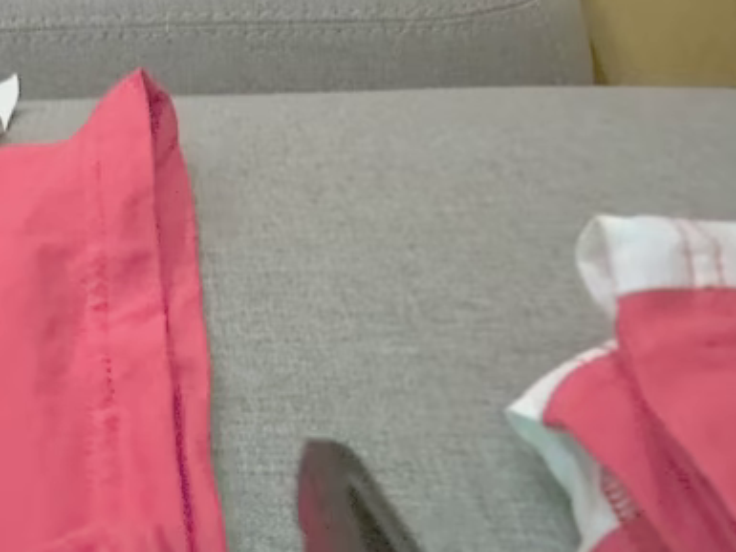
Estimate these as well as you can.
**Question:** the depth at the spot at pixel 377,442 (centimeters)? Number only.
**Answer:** 17.3

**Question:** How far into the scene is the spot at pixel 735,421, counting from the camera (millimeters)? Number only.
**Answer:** 144

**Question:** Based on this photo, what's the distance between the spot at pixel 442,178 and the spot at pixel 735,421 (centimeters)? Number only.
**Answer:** 12.7

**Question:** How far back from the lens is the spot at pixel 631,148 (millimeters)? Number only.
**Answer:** 289

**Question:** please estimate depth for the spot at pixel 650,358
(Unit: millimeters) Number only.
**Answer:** 155

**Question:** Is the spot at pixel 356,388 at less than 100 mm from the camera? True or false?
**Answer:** False

